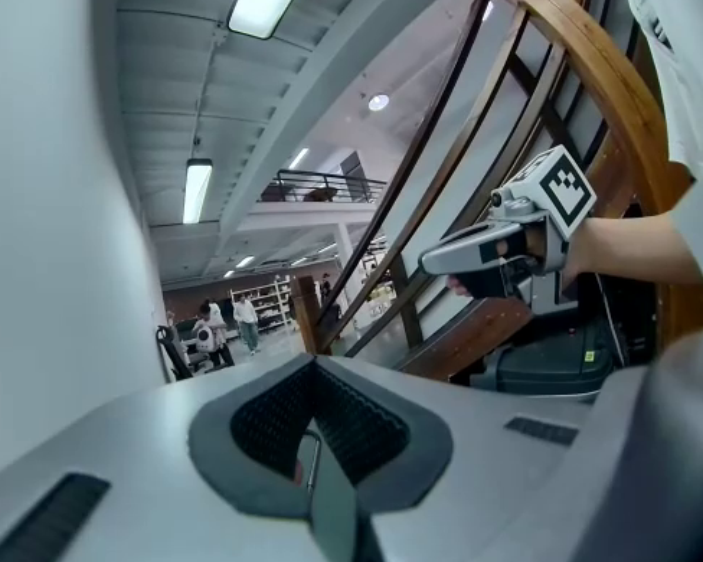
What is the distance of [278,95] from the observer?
1.202 meters

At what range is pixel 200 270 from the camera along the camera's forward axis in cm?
466.7

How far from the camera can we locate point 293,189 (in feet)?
14.448

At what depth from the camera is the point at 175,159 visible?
4.486 ft

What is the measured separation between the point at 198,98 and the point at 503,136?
2.760m

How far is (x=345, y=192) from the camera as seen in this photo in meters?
5.262

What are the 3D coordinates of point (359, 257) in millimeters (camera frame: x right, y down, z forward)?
(50, -144, 1321)

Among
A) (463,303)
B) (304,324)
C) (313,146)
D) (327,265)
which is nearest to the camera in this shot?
(304,324)

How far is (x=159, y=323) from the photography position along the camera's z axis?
2.013m

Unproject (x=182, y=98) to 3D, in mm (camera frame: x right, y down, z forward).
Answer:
(-1075, -1188, 849)

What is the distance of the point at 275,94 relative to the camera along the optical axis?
118.1 centimetres

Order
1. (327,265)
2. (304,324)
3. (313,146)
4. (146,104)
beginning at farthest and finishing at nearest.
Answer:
(327,265) → (313,146) → (304,324) → (146,104)

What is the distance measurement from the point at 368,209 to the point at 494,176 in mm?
5018

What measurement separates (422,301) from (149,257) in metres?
3.641

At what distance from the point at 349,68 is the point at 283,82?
49.4 centimetres

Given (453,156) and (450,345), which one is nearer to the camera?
(453,156)

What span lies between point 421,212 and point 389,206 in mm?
208

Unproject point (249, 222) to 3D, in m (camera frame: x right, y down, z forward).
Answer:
(-1.772, -1.012, 3.436)

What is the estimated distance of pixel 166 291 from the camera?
4611 mm

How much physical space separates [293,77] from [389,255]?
139.3 centimetres

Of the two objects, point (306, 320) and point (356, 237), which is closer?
point (306, 320)

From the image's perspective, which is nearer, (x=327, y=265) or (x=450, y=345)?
(x=450, y=345)

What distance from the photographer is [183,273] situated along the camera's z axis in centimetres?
455.9
